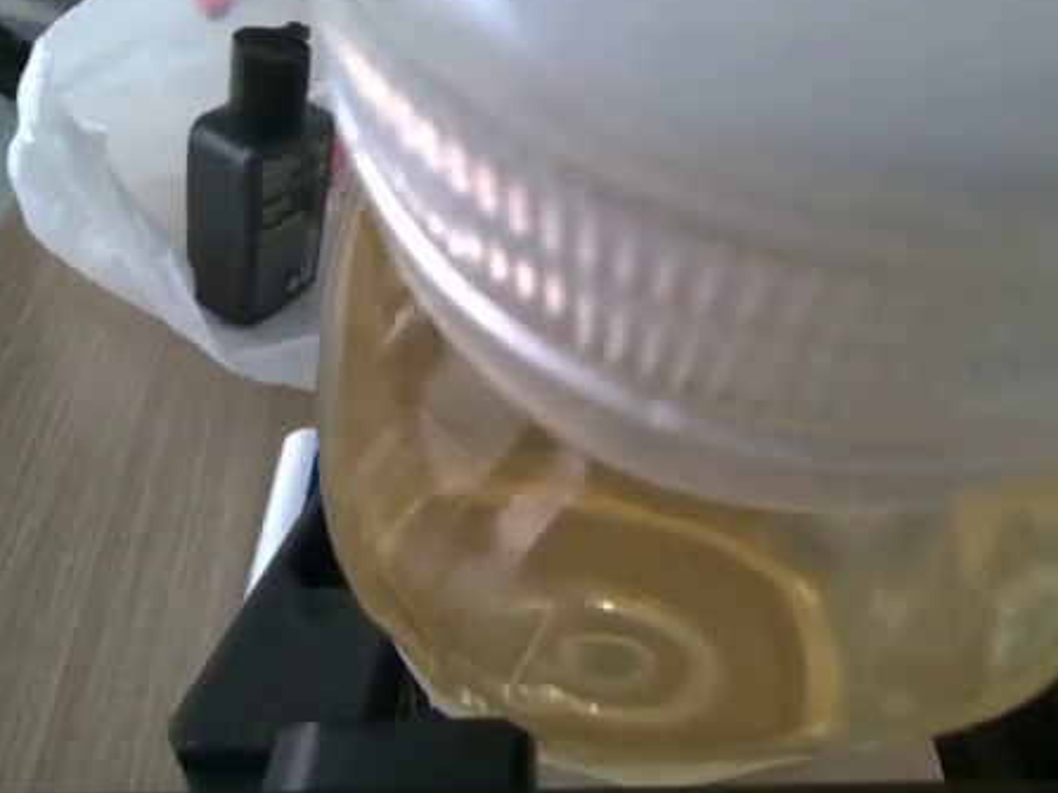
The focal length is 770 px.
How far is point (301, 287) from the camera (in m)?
0.394
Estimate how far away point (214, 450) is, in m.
0.334
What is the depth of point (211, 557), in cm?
29.8
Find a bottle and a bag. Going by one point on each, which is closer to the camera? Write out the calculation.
Bottle: at (261, 140), depth ≈ 33.2 cm
Bag: at (128, 67), depth ≈ 36.9 cm
Comparison: 33.2 < 36.9
Answer: bottle
